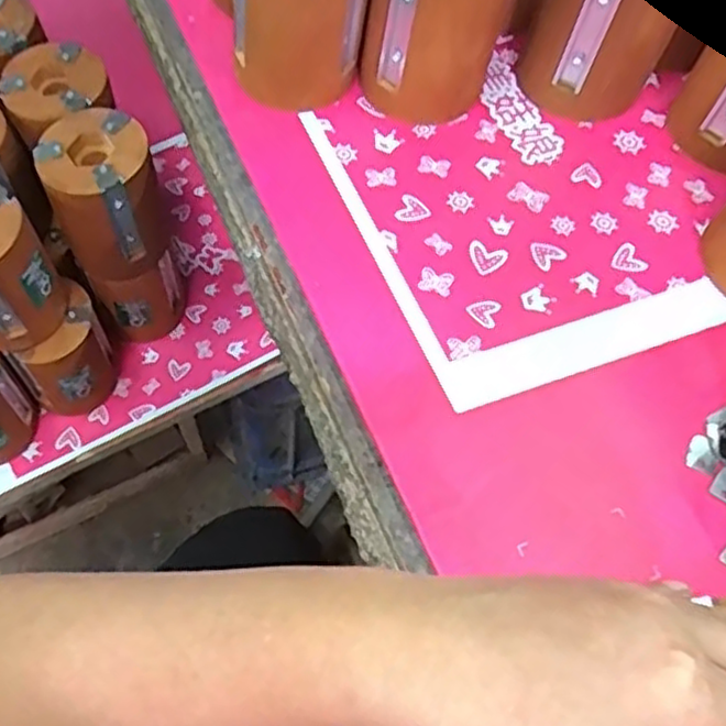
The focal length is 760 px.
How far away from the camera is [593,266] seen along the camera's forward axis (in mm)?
462

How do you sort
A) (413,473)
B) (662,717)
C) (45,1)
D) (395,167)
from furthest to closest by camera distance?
1. (45,1)
2. (395,167)
3. (413,473)
4. (662,717)

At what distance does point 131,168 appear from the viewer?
0.516 meters

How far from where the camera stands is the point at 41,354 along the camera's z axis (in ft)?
1.808

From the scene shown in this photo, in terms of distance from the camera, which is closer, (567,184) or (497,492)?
(497,492)

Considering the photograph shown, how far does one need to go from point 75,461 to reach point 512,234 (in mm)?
399

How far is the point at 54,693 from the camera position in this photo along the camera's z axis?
20.3 centimetres

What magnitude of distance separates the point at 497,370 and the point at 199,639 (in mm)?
253

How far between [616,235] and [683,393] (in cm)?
10.6

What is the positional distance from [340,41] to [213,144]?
9.9 centimetres

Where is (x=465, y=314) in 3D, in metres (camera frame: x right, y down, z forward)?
(0.055, -0.026, 0.434)

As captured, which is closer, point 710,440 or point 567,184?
point 710,440

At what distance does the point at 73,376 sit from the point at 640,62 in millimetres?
459

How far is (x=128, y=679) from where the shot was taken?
205 millimetres

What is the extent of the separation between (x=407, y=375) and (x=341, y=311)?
5.2 cm

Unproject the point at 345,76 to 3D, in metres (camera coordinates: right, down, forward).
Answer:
(-0.013, -0.184, 0.505)

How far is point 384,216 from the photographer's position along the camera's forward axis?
462 millimetres

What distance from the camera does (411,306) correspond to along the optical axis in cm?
43.0

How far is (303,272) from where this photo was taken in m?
0.437

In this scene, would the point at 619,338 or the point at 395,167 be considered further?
the point at 395,167

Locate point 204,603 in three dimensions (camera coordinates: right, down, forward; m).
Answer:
(-0.047, 0.071, 0.216)

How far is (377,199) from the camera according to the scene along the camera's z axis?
468mm

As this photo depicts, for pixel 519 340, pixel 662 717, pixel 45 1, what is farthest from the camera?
pixel 45 1
